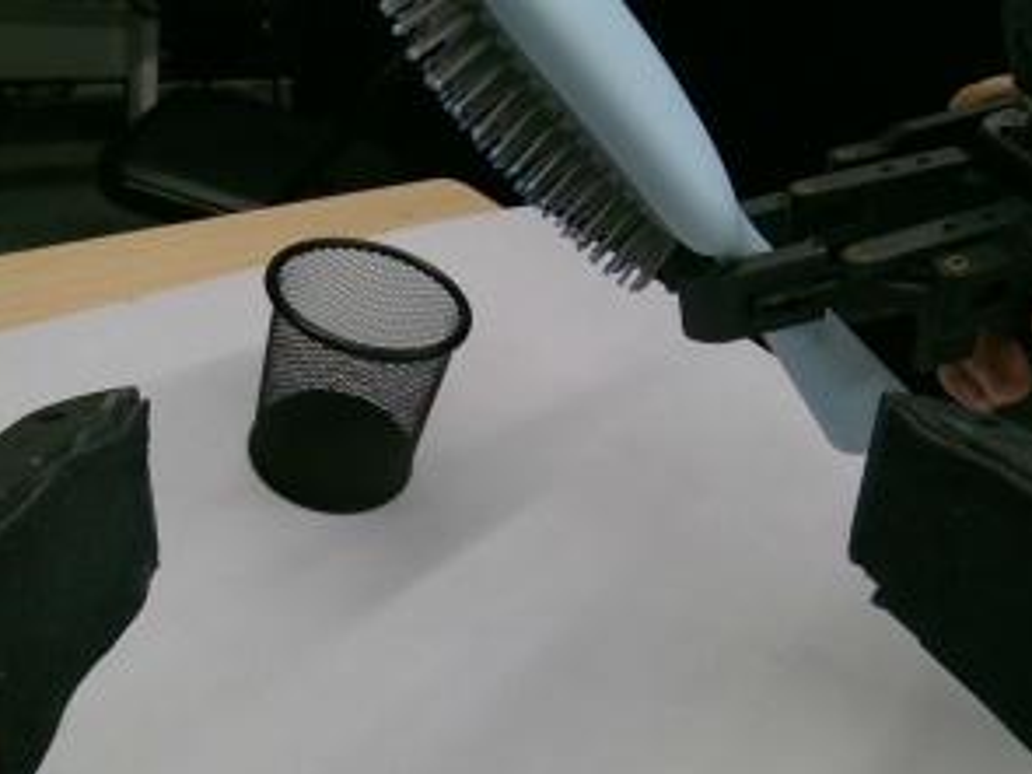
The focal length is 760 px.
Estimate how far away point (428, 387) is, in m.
0.330
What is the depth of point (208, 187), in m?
1.013
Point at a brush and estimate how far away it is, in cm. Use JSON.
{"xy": [550, 78], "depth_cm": 16.3}
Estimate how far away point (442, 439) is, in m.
0.422
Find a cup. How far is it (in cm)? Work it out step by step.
Position in the image: (369, 323)
Edge pixels: (346, 514), (374, 242)
Span in pixels = √((374 − 346)² + (514 − 242)²) = 273 px
Actual span ≈ 12.9 cm
Depth = focal length × actual span / span in pixels = 760 × 12.9 / 273 = 35.9 cm
